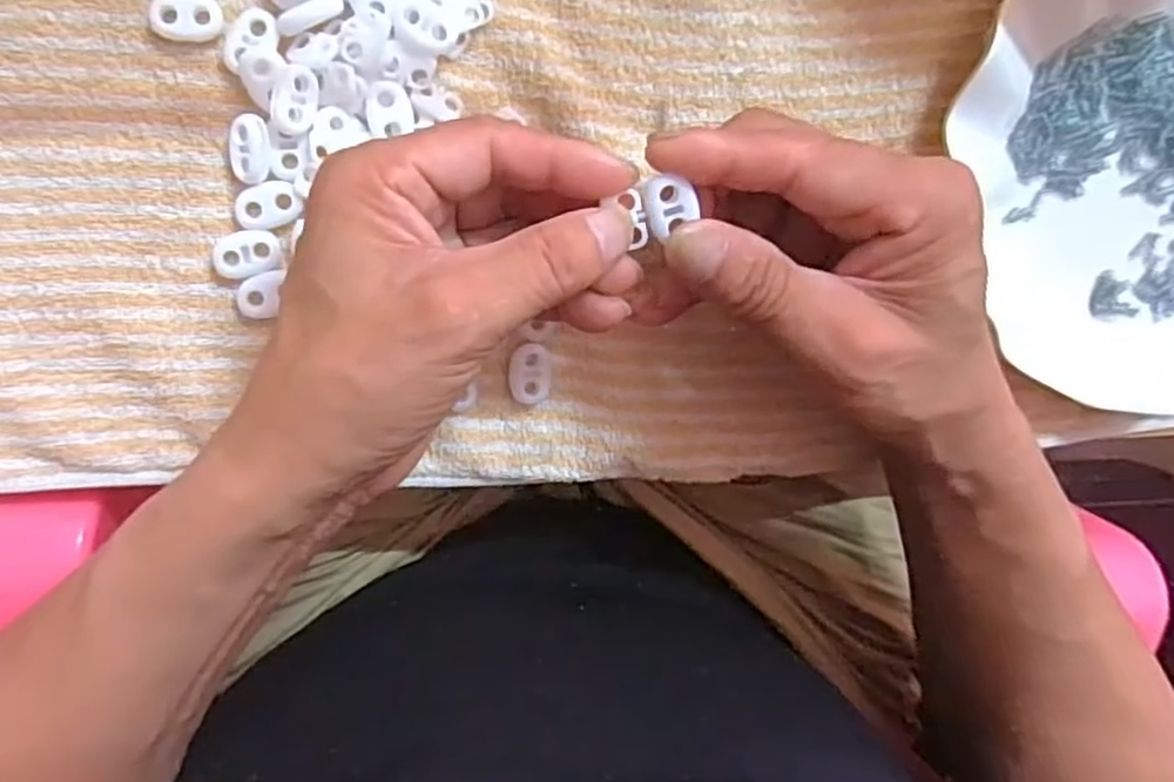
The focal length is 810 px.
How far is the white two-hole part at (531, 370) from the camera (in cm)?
29.6
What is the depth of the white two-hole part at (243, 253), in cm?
27.5
